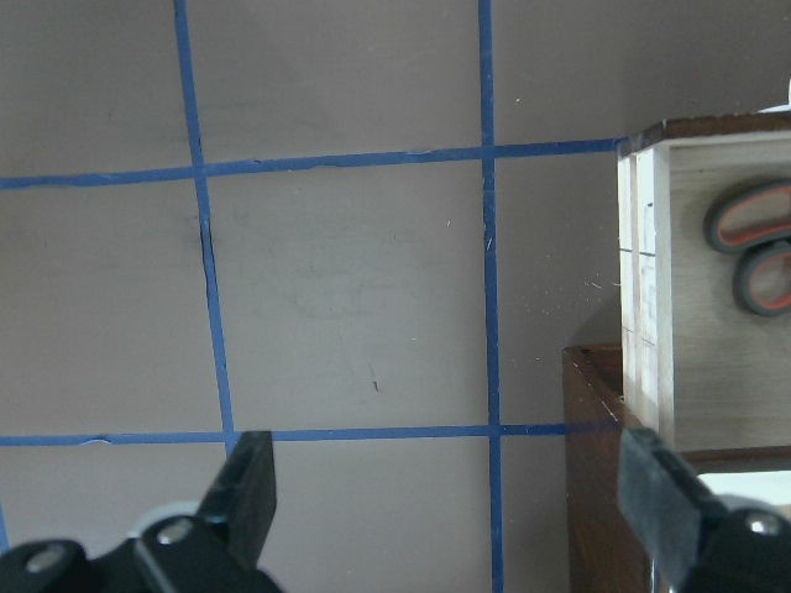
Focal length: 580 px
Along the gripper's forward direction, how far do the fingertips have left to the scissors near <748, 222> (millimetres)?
199 mm

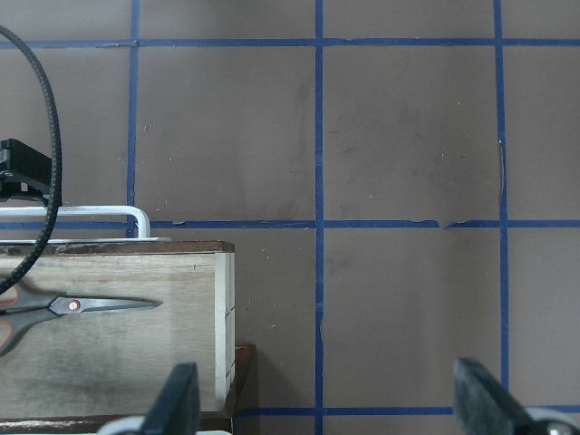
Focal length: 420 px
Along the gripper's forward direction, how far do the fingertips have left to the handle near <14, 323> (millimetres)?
167 mm

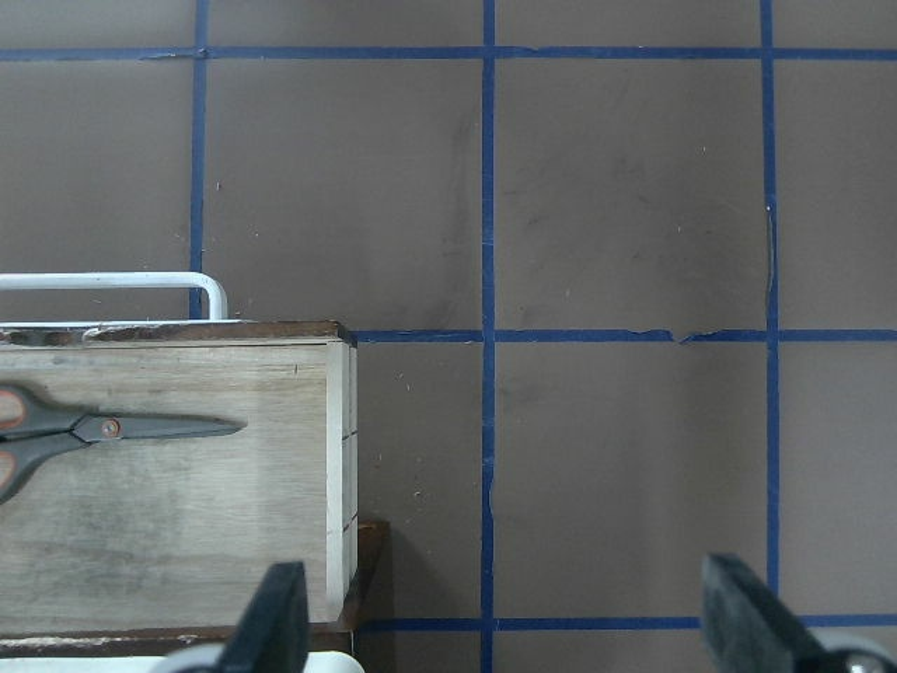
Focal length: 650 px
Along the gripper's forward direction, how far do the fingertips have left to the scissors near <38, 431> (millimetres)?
246 mm

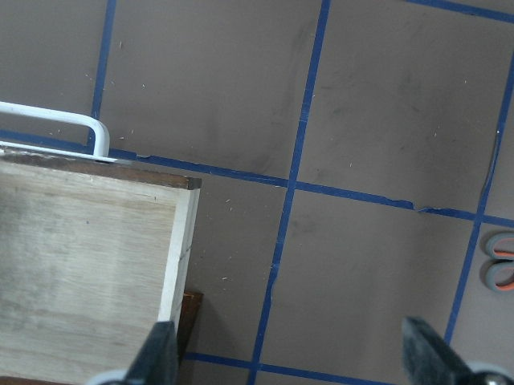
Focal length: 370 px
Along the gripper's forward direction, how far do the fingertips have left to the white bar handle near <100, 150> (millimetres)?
140 mm

